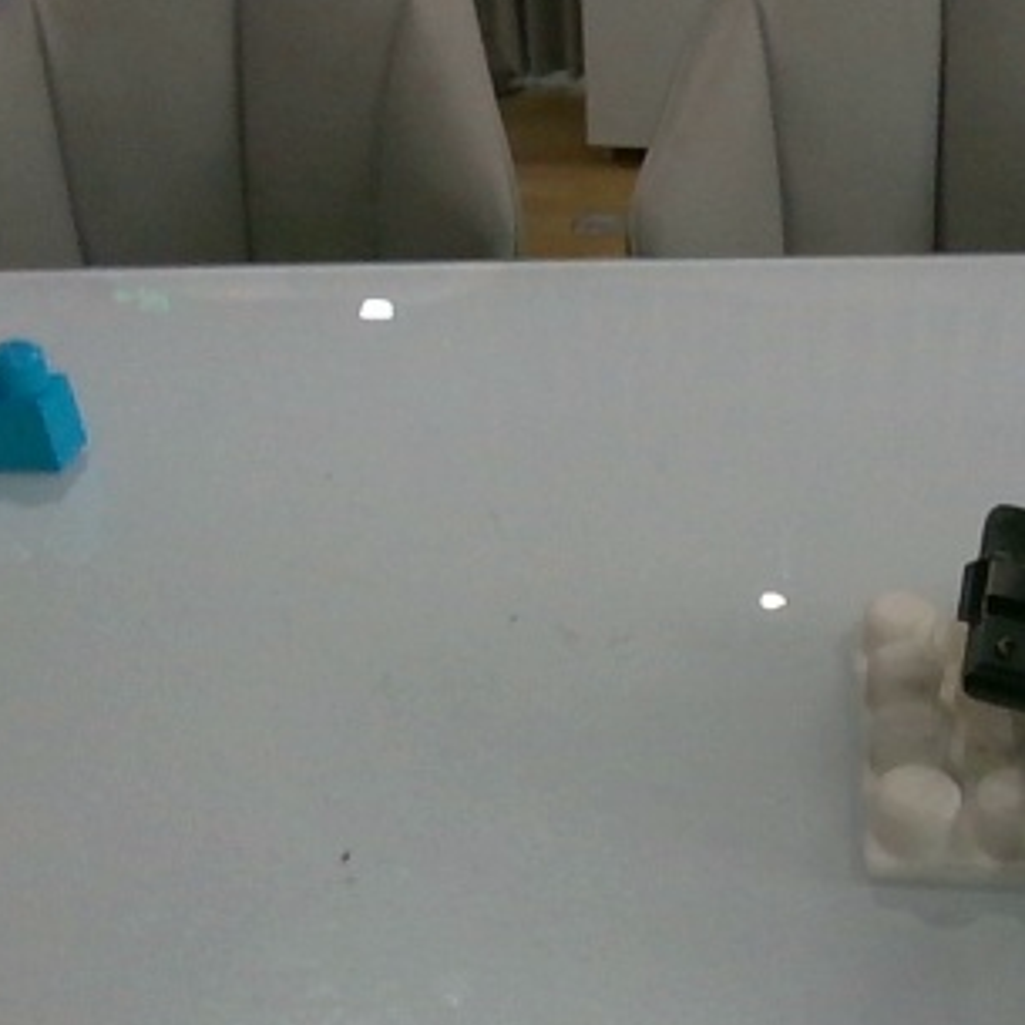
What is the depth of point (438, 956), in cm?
40.8
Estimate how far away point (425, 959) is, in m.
0.410
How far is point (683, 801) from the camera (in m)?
0.418
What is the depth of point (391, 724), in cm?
49.3
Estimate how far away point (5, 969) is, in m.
0.420
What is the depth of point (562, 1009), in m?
0.390
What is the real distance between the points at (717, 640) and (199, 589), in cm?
24.6
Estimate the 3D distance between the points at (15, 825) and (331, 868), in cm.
13.1
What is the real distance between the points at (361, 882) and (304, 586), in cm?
21.4
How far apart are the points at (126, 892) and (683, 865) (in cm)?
18.5
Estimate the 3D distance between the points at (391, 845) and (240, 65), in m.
0.771
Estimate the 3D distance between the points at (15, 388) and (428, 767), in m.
0.299
